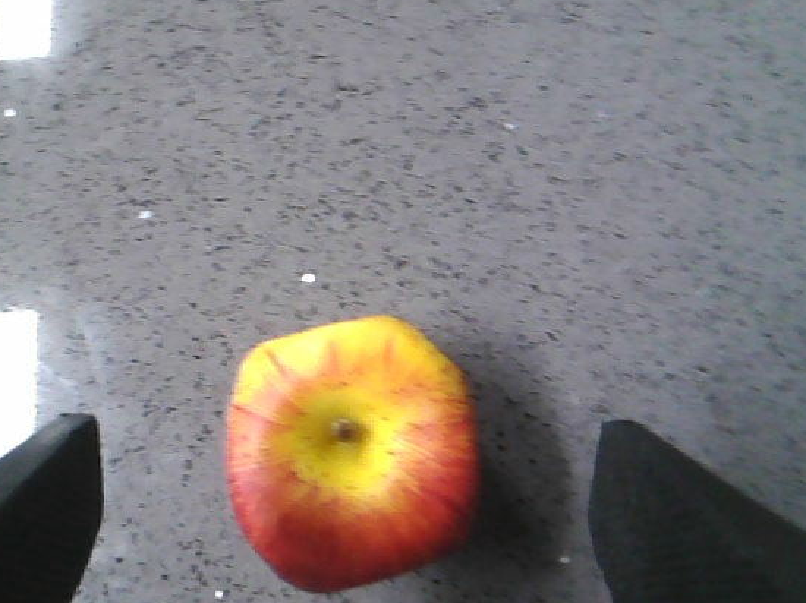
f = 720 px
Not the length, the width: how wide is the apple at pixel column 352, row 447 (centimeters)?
5.9
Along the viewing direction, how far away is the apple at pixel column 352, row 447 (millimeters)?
171
